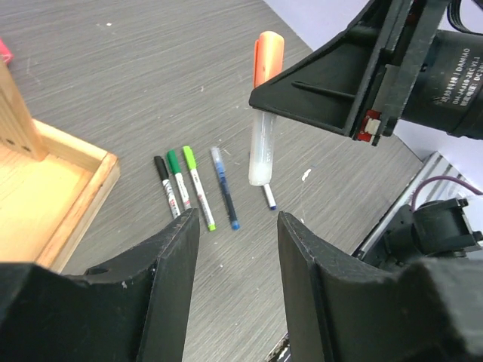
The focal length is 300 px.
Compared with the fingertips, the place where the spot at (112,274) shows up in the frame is lower.
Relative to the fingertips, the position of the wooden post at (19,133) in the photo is higher.
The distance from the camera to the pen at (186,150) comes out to 46.7 cm.
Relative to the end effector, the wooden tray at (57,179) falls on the left.
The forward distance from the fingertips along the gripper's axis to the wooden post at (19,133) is 17.7 cm.
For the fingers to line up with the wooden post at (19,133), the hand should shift 25.7 cm left.
